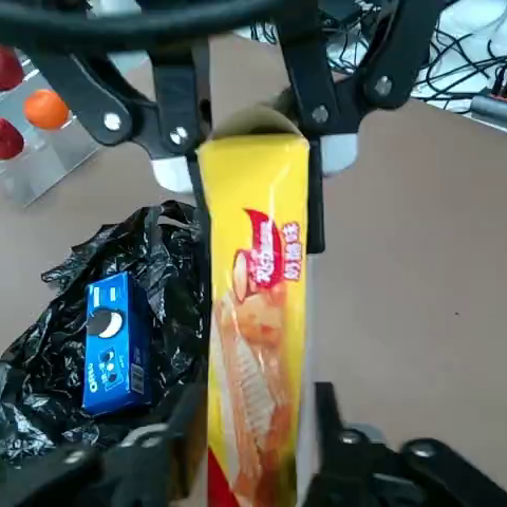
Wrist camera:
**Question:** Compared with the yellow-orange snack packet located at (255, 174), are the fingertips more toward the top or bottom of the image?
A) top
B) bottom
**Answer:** B

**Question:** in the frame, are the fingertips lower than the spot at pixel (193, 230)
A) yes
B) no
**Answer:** A

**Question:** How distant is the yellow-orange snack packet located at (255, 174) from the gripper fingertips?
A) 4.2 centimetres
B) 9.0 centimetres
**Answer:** B

